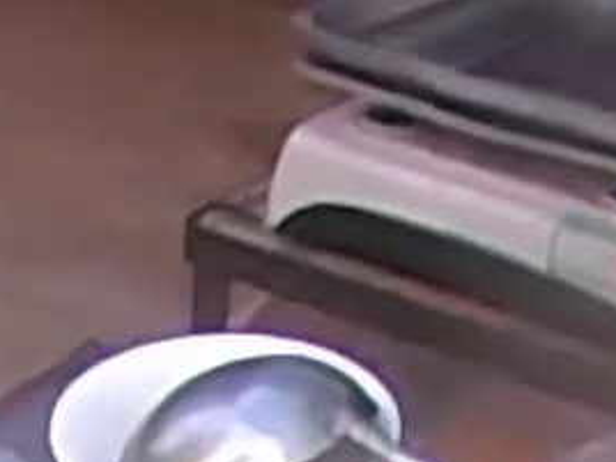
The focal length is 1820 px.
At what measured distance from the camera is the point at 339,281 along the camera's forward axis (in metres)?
0.98

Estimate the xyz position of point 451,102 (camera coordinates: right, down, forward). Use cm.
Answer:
(7.1, -6.4, 90.7)

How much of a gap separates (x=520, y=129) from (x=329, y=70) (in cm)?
12.9

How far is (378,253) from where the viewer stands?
97.0cm

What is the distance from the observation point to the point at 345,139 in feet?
3.14

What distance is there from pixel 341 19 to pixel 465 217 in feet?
0.44

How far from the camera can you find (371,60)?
957mm

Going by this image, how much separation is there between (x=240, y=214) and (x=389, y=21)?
0.14m

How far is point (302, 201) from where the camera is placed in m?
0.97

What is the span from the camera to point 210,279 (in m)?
1.02

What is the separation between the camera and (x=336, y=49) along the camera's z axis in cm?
96.0

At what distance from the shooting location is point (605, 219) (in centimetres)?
88.9

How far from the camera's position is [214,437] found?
0.85 m

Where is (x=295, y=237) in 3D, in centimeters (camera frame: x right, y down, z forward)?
(-0.7, 0.4, 99.7)

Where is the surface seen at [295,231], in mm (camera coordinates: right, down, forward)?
(-7, 0, 997)
